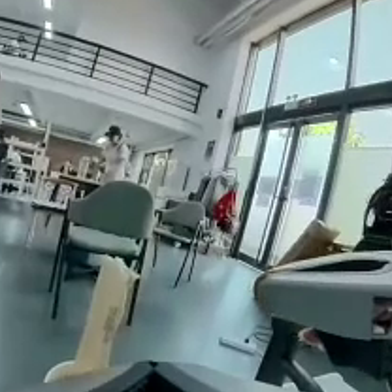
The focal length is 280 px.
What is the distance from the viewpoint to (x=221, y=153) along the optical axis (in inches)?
229.44

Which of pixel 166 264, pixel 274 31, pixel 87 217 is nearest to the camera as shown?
pixel 87 217

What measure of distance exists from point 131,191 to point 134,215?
13.3 centimetres

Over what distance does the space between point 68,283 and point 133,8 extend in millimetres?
6382

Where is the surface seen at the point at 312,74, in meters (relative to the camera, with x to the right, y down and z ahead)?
(1.882, -1.955, 4.384)

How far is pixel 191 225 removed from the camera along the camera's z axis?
2.794 metres

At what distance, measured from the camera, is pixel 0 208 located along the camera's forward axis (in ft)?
12.234

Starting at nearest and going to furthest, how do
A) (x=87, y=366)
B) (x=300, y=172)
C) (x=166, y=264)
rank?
(x=87, y=366)
(x=166, y=264)
(x=300, y=172)

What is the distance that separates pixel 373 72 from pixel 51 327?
4381 millimetres

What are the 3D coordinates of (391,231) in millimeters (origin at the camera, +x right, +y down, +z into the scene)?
(1314, 208, 1756)

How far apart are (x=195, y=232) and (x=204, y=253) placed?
6.761 ft

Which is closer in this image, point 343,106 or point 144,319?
point 144,319

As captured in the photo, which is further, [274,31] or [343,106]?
[274,31]

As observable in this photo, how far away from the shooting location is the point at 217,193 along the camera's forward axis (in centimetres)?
498.4

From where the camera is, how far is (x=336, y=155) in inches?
144.40

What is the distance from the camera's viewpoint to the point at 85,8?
545.8cm

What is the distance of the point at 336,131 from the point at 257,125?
1774 millimetres

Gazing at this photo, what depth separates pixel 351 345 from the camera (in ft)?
0.557

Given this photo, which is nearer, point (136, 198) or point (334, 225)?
point (136, 198)

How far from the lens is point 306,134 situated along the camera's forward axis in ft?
14.152

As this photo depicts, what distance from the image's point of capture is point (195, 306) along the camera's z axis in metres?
2.127

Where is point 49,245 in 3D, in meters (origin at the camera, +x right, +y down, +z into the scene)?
(-1.492, 0.501, 2.633)

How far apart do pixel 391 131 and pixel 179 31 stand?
5.229m
